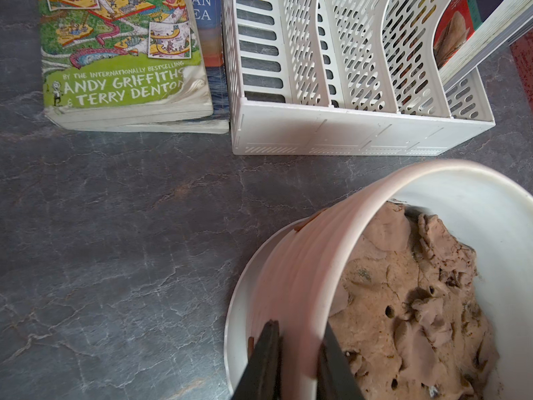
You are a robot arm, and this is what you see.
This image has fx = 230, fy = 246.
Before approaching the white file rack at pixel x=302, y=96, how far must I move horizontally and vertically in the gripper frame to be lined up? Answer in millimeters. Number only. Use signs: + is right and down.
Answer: 7, -70
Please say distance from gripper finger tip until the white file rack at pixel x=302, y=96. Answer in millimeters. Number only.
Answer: 245
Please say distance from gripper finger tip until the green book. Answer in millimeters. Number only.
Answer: 248
